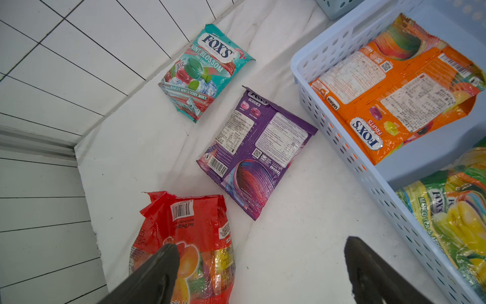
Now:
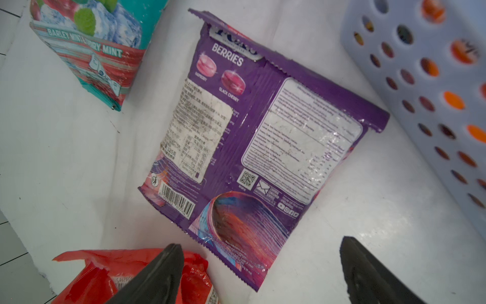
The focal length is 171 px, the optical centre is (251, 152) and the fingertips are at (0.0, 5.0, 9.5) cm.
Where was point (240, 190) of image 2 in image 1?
[253, 158]
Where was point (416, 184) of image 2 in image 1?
[334, 162]
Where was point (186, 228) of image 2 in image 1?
[219, 183]
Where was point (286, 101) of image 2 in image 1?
[276, 120]
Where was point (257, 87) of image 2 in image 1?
[265, 114]
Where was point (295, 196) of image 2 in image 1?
[278, 162]
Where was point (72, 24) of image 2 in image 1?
[185, 85]
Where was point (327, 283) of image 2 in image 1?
[295, 221]
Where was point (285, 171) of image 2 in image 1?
[274, 150]
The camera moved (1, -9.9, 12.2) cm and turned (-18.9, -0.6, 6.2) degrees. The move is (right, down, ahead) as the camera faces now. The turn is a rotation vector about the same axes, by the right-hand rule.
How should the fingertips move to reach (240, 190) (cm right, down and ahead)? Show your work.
In image 1: (253, 158)
Lens distortion: small
With the camera's turn undone = (253, 158) rotated by (18.9, 0.6, -6.2) degrees = (252, 100)
Disparity in y = 100 − 190 = -90 px
Pixels from centre = 100 − 152 = -52 px
Depth = (focal length × move down − pixels from centre × move ahead) ÷ disparity = (171 × (-9.9) − (-52) × 12.2) ÷ (-90) = (-1692.9 − (-634.4)) ÷ (-90) = -1058.5 ÷ (-90) = 11.8 cm
Right of the camera ≈ -0.7 cm
Down from the camera ≈ 2.4 cm
Offset = (right, down, depth) − fingertips = (-0.7, 2.4, 11.8) − (0.0, 5.0, 9.5) = (-0.7, -2.6, 2.3) cm
Between the fingers? no
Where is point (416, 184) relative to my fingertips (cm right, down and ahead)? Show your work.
In image 1: (334, 162)
Lens distortion: small
With the camera's turn undone = (334, 162) rotated by (18.9, 0.6, -6.2) degrees = (338, 95)
Disparity in y = 95 − 184 = -89 px
Pixels from centre = 95 − 152 = -57 px
Depth = (focal length × move down − pixels from centre × move ahead) ÷ disparity = (171 × (-9.9) − (-57) × 12.2) ÷ (-89) = (-1692.9 − (-695.4)) ÷ (-89) = -997.5 ÷ (-89) = 11.2 cm
Right of the camera ≈ 10.8 cm
Down from the camera ≈ 1.9 cm
Offset = (right, down, depth) − fingertips = (10.8, 1.9, 11.2) − (0.0, 5.0, 9.5) = (10.8, -3.1, 1.7) cm
Between the fingers? no
